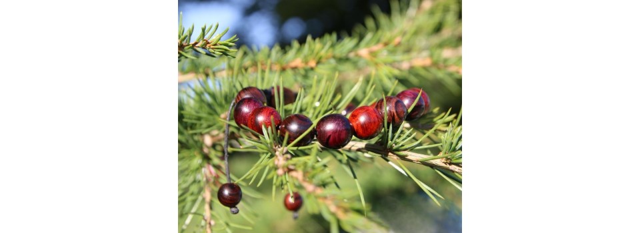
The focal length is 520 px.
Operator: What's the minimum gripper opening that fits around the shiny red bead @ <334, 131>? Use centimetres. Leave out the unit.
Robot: 1.5
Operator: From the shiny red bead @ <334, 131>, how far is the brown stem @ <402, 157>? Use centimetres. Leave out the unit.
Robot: 3.4
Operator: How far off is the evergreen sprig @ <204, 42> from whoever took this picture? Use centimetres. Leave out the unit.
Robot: 25.0
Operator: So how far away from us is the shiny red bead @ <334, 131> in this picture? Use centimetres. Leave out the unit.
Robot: 21.6
